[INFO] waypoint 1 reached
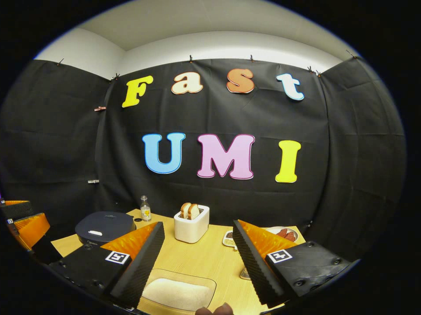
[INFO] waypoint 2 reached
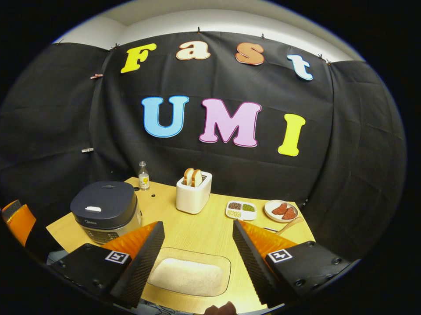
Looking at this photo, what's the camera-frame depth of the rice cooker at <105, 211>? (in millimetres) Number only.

280

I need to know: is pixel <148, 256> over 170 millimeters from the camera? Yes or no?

no

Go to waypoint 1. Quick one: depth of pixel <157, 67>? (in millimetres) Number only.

916

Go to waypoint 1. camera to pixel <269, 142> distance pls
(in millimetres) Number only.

839

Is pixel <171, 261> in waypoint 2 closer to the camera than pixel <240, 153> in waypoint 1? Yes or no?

yes

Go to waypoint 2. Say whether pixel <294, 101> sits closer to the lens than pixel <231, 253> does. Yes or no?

no

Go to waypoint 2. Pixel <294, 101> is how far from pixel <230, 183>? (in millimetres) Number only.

764

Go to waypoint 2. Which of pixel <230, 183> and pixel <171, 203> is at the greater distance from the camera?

pixel <230, 183>

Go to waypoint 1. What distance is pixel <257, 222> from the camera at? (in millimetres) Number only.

825

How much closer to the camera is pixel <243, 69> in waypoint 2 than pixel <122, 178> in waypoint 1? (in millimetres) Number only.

159

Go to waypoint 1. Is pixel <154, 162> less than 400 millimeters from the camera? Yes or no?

no

